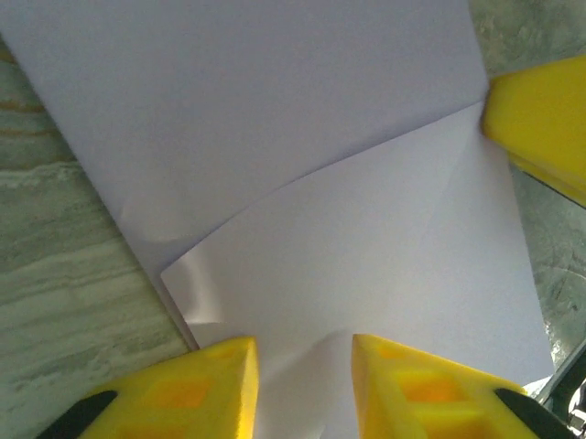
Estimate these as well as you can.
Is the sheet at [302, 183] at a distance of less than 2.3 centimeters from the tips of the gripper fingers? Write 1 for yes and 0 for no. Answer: 0
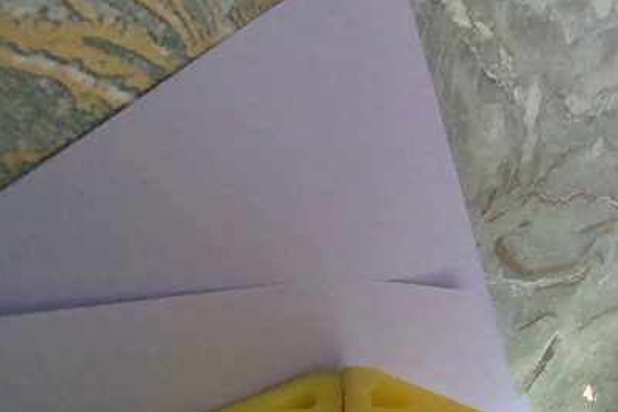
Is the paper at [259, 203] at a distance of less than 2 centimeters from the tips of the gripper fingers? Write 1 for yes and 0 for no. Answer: 0
